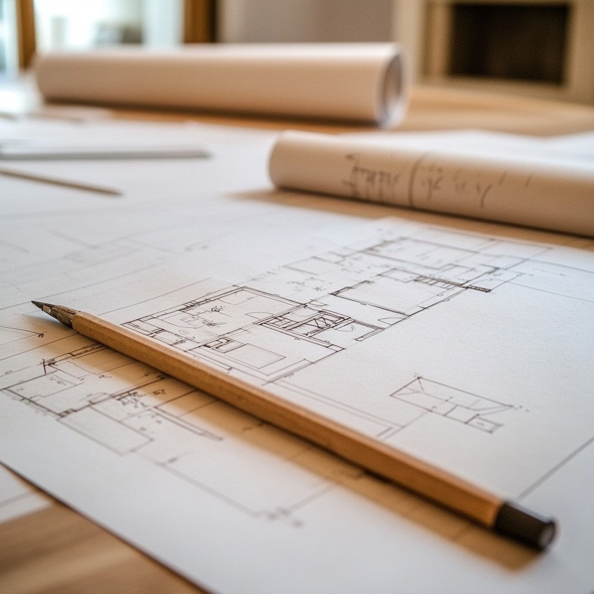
* **the wooden pencil at (321, 433) measured width:** 7 millimeters
* **viewer distance to the rolled paper roll at (238, 79):** 1032 millimeters
* **breadth of the rolled paper roll at (238, 79):** 54 millimeters
* **the wooden pencil at (321, 433) depth:** 318 millimeters
